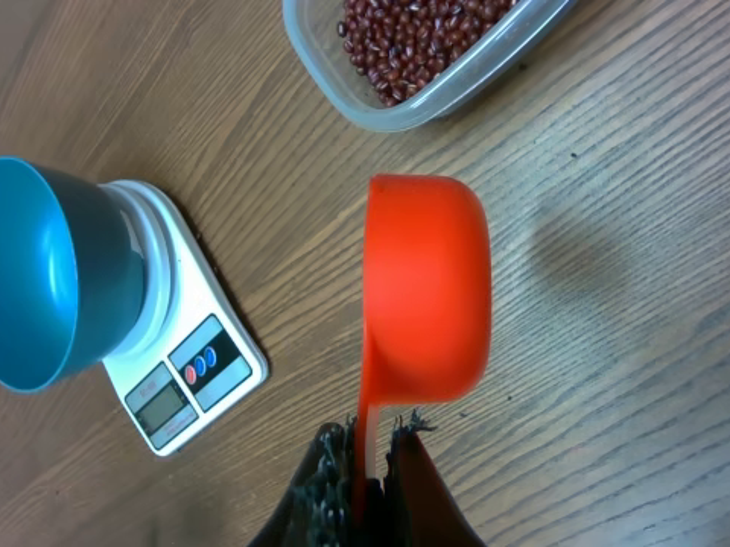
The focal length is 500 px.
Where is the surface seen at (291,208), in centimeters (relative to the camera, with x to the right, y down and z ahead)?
(-5.2, -4.6, 35.5)

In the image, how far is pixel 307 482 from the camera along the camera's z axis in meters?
0.069

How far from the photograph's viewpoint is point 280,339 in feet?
1.208

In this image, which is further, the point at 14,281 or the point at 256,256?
the point at 14,281

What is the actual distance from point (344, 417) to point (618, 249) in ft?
0.677

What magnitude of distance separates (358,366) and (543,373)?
4.81 inches

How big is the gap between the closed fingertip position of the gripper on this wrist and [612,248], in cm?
20.6

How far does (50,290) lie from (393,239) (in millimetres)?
434

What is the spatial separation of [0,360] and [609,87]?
45.7cm

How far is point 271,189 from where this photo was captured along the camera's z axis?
14.28 inches

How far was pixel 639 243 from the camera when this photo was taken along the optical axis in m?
0.245

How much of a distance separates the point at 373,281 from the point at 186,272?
1.050 feet

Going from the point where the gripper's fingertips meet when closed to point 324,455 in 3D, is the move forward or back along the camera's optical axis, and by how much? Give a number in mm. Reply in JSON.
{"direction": "back", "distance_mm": 18}

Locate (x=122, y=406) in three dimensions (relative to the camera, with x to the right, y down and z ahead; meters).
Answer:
(-0.227, 0.125, 0.470)

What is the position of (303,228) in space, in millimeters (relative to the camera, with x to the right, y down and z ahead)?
(-43, -32, 351)

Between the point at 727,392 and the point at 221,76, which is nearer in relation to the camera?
the point at 727,392

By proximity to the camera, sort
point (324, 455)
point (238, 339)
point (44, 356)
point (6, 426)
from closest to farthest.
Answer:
point (324, 455) → point (238, 339) → point (44, 356) → point (6, 426)

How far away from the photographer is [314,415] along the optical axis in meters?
0.357

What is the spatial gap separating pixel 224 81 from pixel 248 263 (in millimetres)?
141

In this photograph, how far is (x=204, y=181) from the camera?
0.396 meters

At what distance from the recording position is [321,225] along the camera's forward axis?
0.343 meters

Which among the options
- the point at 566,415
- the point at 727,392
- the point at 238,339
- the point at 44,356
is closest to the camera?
the point at 727,392

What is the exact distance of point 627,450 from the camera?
0.832 ft

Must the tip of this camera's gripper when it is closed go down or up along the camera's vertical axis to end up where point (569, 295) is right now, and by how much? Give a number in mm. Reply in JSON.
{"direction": "up", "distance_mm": 22}

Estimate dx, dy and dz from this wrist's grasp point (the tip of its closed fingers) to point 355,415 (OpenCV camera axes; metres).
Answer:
(-0.010, 0.063, 0.246)

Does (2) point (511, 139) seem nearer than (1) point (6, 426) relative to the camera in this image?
Yes

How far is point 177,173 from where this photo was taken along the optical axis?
0.412 m
